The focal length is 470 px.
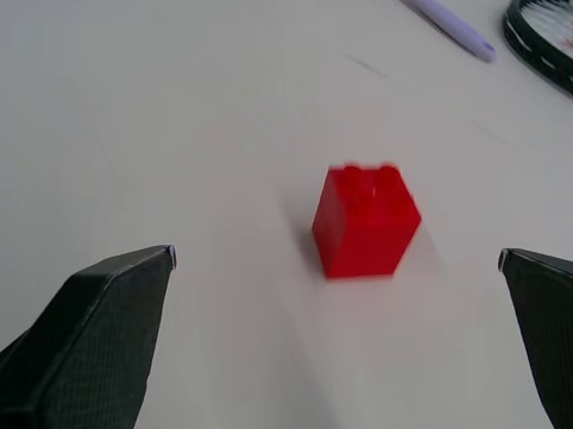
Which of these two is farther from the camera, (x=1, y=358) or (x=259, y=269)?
(x=259, y=269)

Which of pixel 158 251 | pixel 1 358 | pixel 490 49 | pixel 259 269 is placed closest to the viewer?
pixel 1 358

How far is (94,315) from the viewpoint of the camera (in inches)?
2.60

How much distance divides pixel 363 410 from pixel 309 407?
0.060 ft

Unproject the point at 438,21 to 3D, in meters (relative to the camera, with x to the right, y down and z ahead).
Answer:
(0.135, -0.171, 0.415)

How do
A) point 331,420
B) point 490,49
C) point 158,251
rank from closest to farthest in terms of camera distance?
1. point 158,251
2. point 331,420
3. point 490,49

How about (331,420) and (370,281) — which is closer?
(331,420)

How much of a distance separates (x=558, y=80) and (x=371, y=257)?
0.963 feet

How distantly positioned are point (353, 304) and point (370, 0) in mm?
352

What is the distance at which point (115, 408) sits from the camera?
7.1cm

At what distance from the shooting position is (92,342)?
0.065 metres

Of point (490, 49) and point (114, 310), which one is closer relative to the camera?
point (114, 310)

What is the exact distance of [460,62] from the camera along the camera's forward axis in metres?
0.380

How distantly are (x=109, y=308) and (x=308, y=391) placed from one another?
10.4cm

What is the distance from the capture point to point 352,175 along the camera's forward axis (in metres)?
0.188

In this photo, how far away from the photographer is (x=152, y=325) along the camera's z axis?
89 millimetres

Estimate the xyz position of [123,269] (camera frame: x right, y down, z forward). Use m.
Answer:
(-0.026, 0.009, 0.077)

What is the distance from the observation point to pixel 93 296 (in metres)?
0.068

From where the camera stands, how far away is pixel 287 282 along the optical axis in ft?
0.630

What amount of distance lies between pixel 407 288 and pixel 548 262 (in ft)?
0.385

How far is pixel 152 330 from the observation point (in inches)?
3.51

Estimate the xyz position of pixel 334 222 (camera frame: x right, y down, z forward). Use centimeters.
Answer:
(1.9, 0.3, 18.6)

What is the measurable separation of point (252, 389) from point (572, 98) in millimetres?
359
